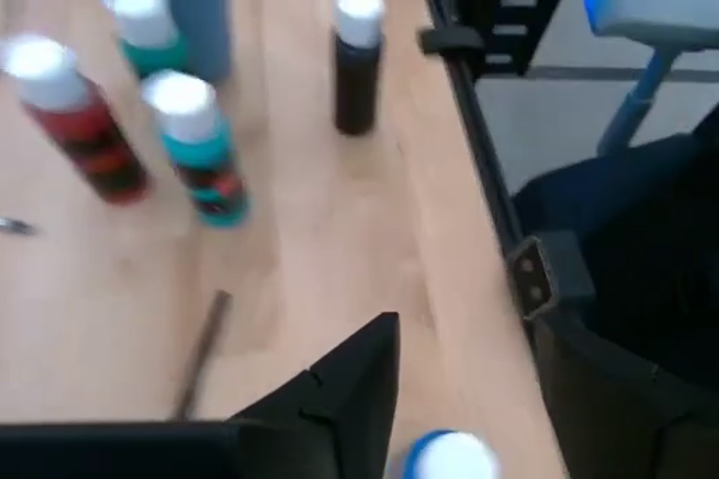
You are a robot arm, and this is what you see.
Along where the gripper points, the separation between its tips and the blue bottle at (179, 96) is 127mm.
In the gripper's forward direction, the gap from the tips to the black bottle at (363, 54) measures 209mm.
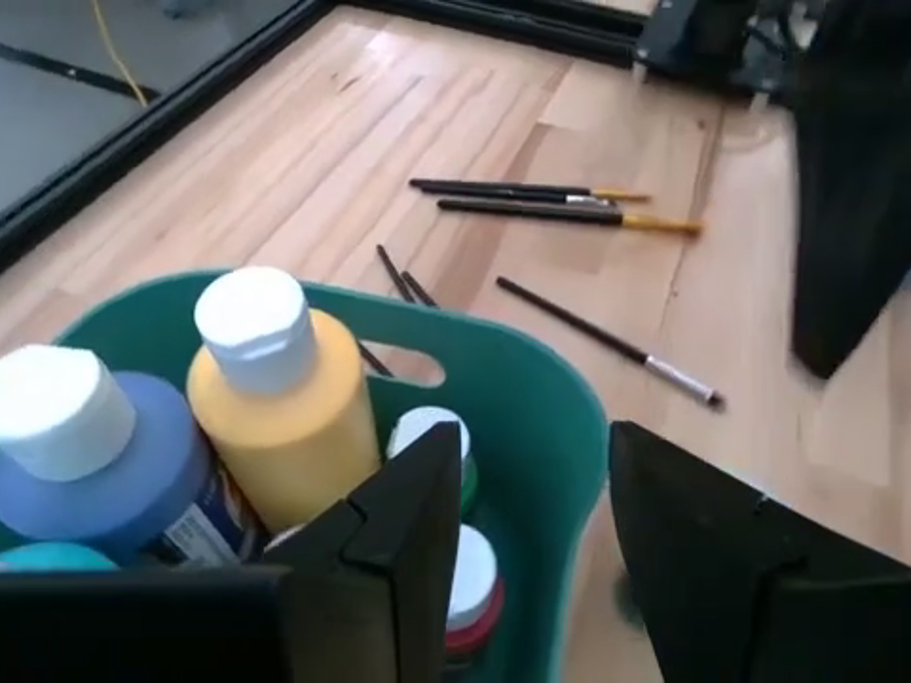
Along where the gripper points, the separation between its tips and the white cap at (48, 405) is 25mm.
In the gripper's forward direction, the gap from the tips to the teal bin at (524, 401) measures 107mm.
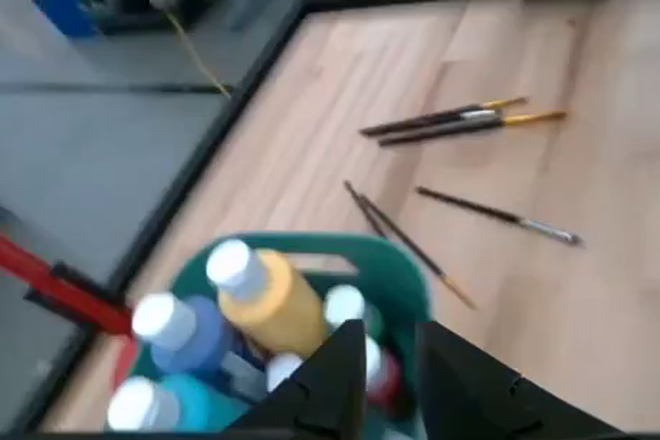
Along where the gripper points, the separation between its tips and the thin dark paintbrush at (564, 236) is 259mm.
